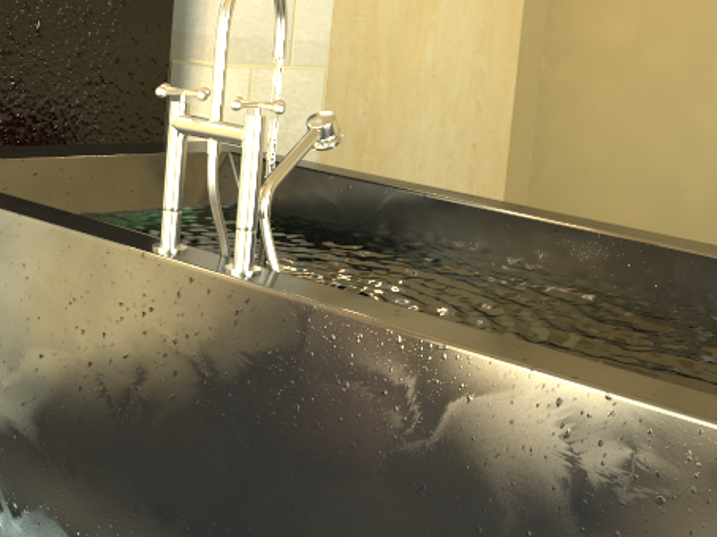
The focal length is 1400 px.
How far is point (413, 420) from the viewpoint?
1772 mm

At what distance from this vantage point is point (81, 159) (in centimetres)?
306

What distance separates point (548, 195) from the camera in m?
5.64

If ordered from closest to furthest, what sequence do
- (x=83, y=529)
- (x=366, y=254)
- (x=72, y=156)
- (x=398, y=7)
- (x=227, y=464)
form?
1. (x=227, y=464)
2. (x=83, y=529)
3. (x=366, y=254)
4. (x=72, y=156)
5. (x=398, y=7)

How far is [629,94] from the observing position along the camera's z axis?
535cm

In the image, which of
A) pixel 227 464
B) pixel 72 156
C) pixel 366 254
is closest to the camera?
pixel 227 464

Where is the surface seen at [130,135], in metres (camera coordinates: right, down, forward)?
(-0.61, -0.35, 3.72)

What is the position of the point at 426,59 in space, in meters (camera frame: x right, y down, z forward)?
(0.25, -0.76, 5.05)

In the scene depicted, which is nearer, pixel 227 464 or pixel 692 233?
pixel 227 464

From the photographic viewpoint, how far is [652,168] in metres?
5.31

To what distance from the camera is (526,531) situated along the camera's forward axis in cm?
167

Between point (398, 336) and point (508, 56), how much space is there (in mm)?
3788

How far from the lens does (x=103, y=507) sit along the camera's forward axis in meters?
2.22

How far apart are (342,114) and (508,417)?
3.19 m

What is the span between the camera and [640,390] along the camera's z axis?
1584 millimetres

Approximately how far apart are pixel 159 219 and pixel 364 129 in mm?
1945

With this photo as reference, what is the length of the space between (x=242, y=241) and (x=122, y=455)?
41 centimetres

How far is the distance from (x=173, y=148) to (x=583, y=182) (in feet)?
11.9

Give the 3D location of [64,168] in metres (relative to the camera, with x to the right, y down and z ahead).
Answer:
(-0.64, -0.22, 3.02)

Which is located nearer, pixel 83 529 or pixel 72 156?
pixel 83 529

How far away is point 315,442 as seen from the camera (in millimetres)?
1891

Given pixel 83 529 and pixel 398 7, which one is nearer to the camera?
pixel 83 529

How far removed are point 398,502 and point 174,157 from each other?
2.08 ft
